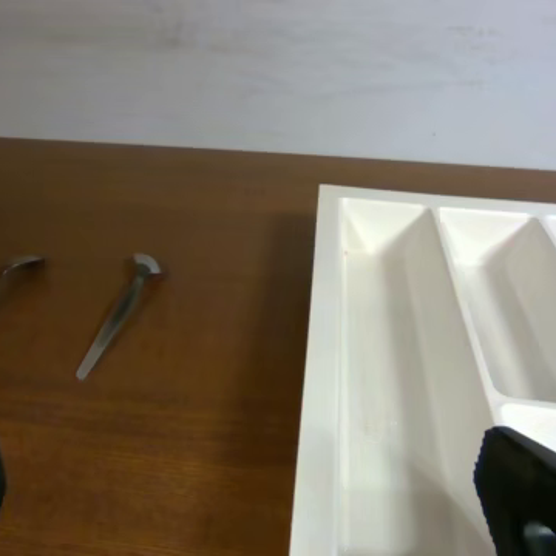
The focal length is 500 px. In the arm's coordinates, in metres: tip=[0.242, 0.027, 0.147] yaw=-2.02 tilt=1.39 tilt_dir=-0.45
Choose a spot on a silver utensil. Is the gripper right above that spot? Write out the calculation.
Silver utensil: pixel (147, 267)
Going straight down, the gripper lands: below the image
Gap right in the image ≈ -0.076 m
Gap up in the image ≈ 0.282 m
Image right, in the arm's axes = (cos(yaw), sin(yaw)) = (cos(-2.02), sin(-2.02)) = (-0.434, -0.901)
Image up, in the arm's axes = (-sin(yaw), cos(yaw)) = (0.901, -0.434)
Move = gap right × image right + gap up × image up = -0.076 × (-0.434, -0.901) + 0.282 × (0.901, -0.434) = (0.287, -0.054) m
Target = tip + move = (0.242, 0.027) + (0.287, -0.054) = (0.529, -0.027) m
Length of the move = √(0.287² + (-0.054)²) = 0.292 m
Lined up (within 0.02 m)? 0.292 ≥ 0.02, so no
